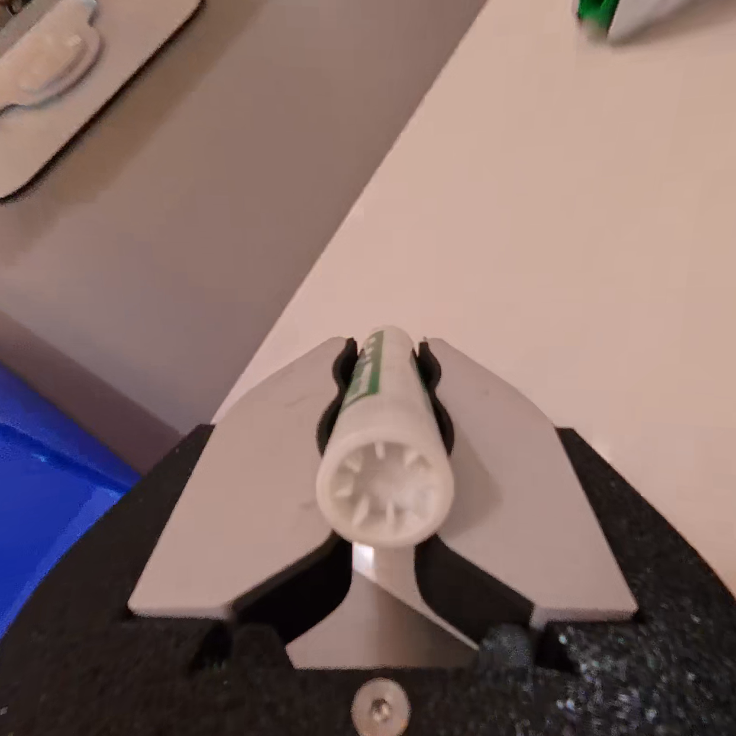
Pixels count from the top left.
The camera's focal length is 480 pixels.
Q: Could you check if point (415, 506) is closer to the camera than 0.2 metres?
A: Yes
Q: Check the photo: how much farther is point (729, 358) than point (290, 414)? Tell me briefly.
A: Close to 0.065 metres.
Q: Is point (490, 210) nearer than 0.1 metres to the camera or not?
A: No
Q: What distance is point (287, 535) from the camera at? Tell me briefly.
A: 0.072 metres from the camera.
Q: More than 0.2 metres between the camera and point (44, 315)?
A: Yes
